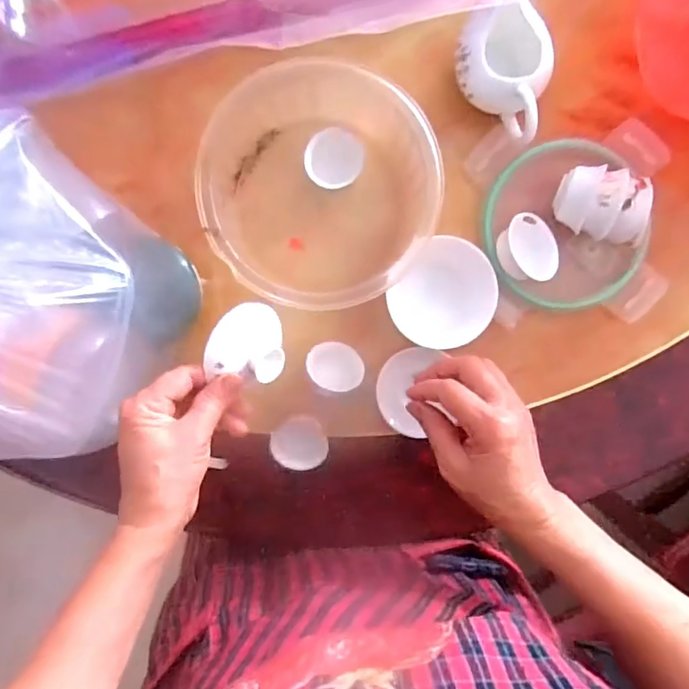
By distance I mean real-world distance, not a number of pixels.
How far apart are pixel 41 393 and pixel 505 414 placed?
29.2cm

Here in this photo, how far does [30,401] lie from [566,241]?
1.362 ft

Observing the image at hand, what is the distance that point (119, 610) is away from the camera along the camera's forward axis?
1.009 ft

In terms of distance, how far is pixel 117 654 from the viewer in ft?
1.001

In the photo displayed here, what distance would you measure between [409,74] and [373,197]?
97 millimetres

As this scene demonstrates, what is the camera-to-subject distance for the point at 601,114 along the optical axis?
439 mm

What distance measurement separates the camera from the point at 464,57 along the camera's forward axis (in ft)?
1.344

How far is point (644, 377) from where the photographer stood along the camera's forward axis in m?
0.466

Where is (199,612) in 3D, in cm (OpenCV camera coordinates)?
(-11.4, 21.2, 42.3)

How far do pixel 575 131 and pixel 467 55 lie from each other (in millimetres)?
111

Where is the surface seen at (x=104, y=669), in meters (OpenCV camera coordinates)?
(-0.135, 0.183, 0.301)

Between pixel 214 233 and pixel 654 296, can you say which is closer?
pixel 214 233

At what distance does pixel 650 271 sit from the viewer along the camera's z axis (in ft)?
1.472

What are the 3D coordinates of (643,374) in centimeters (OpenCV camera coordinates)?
(25.9, 2.6, 46.6)

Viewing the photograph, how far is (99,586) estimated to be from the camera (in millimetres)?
307

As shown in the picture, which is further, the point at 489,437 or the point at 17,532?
the point at 17,532

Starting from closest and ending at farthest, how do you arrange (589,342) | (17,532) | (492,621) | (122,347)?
(492,621) → (122,347) → (589,342) → (17,532)

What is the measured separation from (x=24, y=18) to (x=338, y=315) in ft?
1.130

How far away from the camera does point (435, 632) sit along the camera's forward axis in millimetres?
249

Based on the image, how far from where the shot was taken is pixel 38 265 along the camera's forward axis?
1.018 feet

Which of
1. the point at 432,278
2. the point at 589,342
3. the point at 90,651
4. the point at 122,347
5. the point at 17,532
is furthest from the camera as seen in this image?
the point at 17,532

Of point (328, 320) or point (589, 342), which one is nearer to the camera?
point (589, 342)

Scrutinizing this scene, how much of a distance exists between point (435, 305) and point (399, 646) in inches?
9.69
